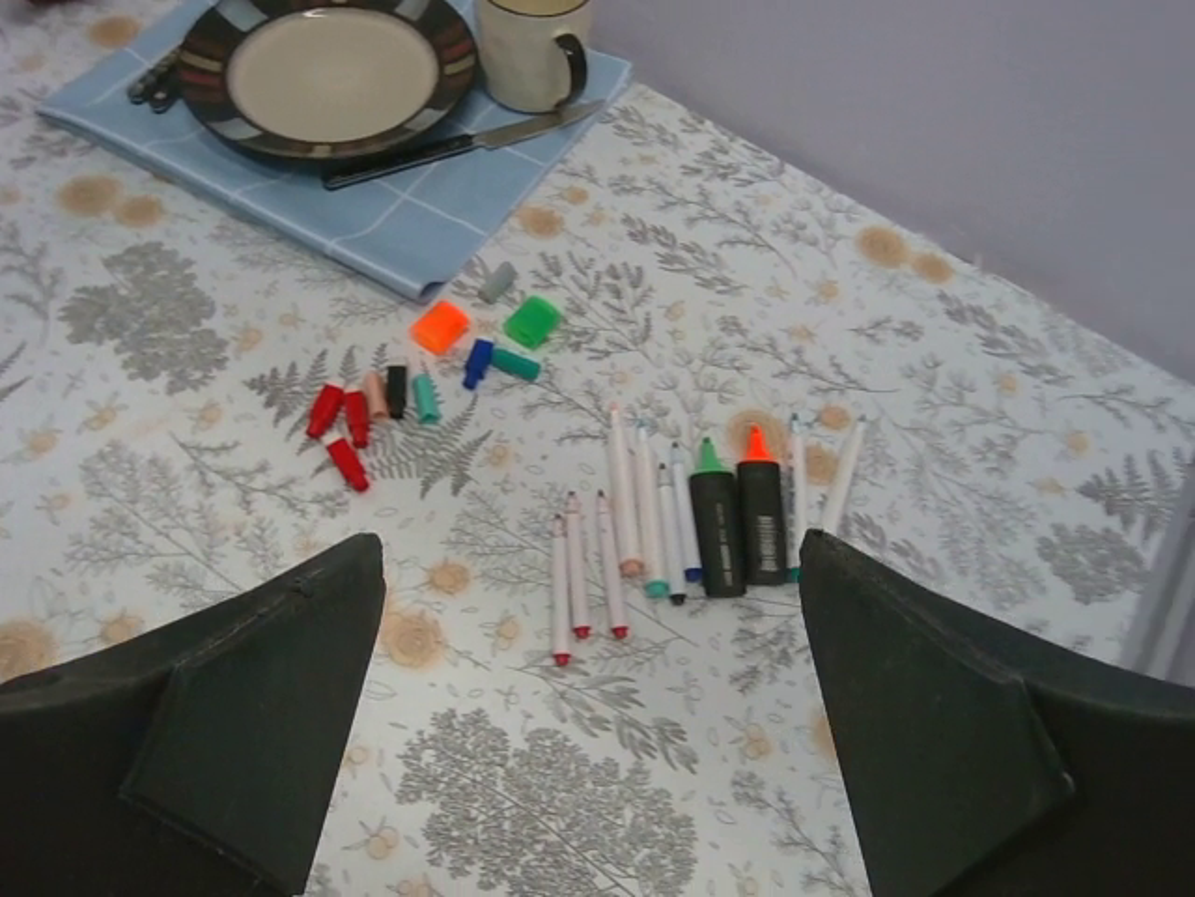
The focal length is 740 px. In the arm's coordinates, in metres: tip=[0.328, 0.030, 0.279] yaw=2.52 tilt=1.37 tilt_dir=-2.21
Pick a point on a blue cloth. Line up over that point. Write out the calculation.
Blue cloth: at (407, 228)
Where the gripper would land: (544, 732)
Gap right in the picture ~ -0.111 m
Gap up in the picture ~ 0.334 m
Picture right, in the arm's axes = (cos(yaw), sin(yaw)) = (cos(2.52), sin(2.52)) = (-0.813, 0.582)
Picture up, in the arm's axes = (-sin(yaw), cos(yaw)) = (-0.582, -0.813)
Move = gap right * picture right + gap up * picture up = -0.111 * (-0.813, 0.582) + 0.334 * (-0.582, -0.813) = (-0.104, -0.336) m
Goal = tip + move = (0.328, 0.030) + (-0.104, -0.336) = (0.224, -0.306) m
Distance to move = sqrt((-0.104)**2 + (-0.336)**2) = 0.352 m
Lined up before moving (within 0.02 m)? 0.352 >= 0.02, so no
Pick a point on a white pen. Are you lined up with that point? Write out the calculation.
White pen: at (617, 606)
Where the gripper would land: (544, 732)
Gap right in the picture ~ 0.037 m
Gap up in the picture ~ 0.066 m
Picture right, in the arm's axes = (cos(yaw), sin(yaw)) = (cos(2.52), sin(2.52)) = (-0.813, 0.582)
Picture up, in the arm's axes = (-sin(yaw), cos(yaw)) = (-0.582, -0.813)
Move = gap right * picture right + gap up * picture up = 0.037 * (-0.813, 0.582) + 0.066 * (-0.582, -0.813) = (-0.068, -0.032) m
Goal = tip + move = (0.328, 0.030) + (-0.068, -0.032) = (0.260, -0.002) m
Distance to move = sqrt((-0.068)**2 + (-0.032)**2) = 0.075 m
Lined up (within 0.02 m)? 0.075 >= 0.02, so no
